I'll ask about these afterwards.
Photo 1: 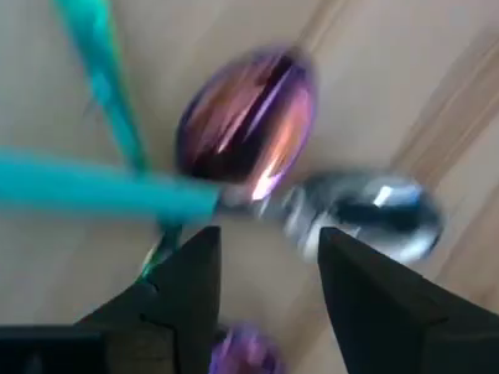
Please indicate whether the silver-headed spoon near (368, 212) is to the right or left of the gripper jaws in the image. right
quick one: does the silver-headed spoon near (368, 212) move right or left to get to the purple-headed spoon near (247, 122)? left
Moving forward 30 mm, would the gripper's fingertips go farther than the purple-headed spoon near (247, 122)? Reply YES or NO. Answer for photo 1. NO
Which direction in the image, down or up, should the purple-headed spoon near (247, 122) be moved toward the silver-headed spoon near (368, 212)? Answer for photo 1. down
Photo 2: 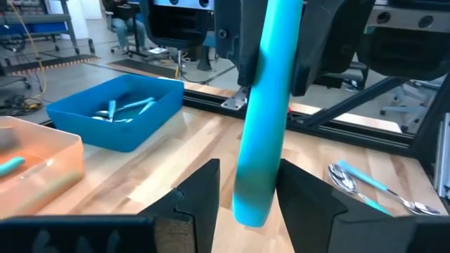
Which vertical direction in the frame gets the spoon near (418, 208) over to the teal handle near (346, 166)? up
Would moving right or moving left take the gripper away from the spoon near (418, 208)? left
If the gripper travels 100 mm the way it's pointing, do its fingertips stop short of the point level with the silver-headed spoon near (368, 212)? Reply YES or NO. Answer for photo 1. NO
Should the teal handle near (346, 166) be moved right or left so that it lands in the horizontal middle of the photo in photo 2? left
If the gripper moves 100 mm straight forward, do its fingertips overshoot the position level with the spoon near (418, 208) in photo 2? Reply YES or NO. NO
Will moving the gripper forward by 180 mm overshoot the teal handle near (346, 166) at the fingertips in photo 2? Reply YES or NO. NO
